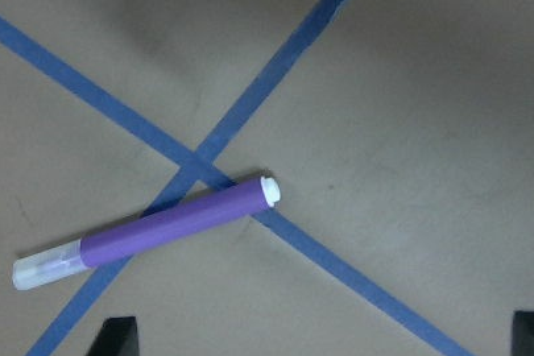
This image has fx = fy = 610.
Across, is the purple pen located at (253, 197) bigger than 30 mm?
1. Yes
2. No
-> 2. No
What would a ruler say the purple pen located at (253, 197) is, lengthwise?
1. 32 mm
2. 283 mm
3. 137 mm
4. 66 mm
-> 3. 137 mm
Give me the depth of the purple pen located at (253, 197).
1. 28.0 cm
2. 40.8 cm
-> 1. 28.0 cm
